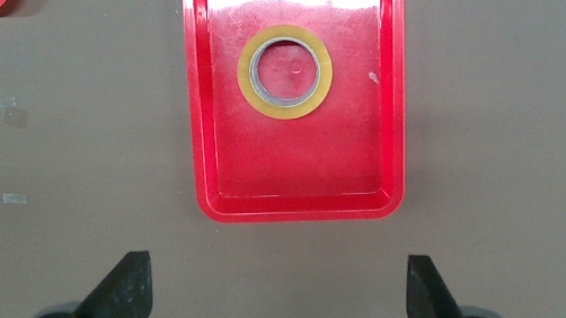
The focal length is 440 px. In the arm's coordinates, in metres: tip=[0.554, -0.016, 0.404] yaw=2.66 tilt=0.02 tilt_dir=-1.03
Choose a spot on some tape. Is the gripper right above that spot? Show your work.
Tape: at (275, 107)
Where the gripper would land: (304, 119)
Offset right in the picture: about -0.033 m
Offset up in the picture: about 0.021 m
Picture right, in the arm's axes = (cos(yaw), sin(yaw)) = (cos(2.66), sin(2.66)) = (-0.886, 0.463)
Picture up, in the arm's axes = (-sin(yaw), cos(yaw)) = (-0.463, -0.886)
Move = offset right * picture right + offset up * picture up = -0.033 * (-0.886, 0.463) + 0.021 * (-0.463, -0.886) = (0.020, -0.034) m
New position = tip + move = (0.554, -0.016) + (0.020, -0.034) = (0.574, -0.050) m
Distance to move = sqrt(0.020^2 + (-0.034)^2) = 0.039 m
Lined up (within 0.02 m)? 0.039 >= 0.02, so no
